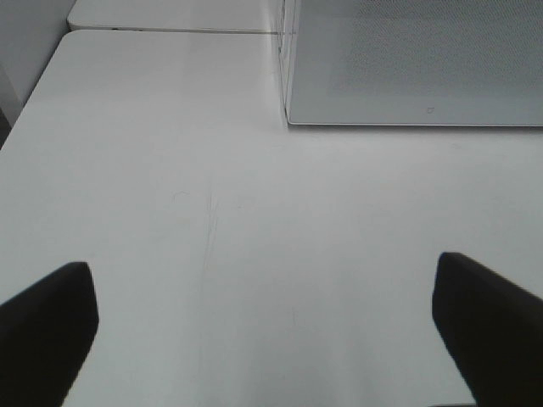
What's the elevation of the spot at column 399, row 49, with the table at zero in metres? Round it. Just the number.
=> 0.12
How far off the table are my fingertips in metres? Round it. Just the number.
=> 0.24
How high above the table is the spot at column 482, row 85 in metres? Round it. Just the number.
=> 0.07
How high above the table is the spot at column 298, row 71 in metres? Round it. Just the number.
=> 0.09
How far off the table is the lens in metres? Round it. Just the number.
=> 0.36
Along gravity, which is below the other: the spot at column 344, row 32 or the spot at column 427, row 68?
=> spot at column 427, row 68
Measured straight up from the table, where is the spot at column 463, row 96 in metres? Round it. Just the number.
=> 0.05
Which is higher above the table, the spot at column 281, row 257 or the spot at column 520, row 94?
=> spot at column 520, row 94
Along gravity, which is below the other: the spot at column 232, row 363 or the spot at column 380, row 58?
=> spot at column 232, row 363
